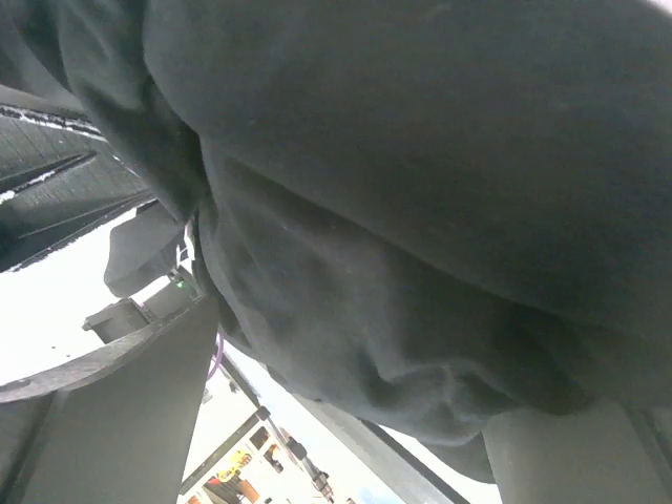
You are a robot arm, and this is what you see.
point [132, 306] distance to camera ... 54cm
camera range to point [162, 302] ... 55cm
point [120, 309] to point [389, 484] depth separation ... 9cm
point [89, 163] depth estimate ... 15cm
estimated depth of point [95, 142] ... 15cm
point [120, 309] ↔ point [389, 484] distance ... 39cm
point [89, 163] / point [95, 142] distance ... 1cm
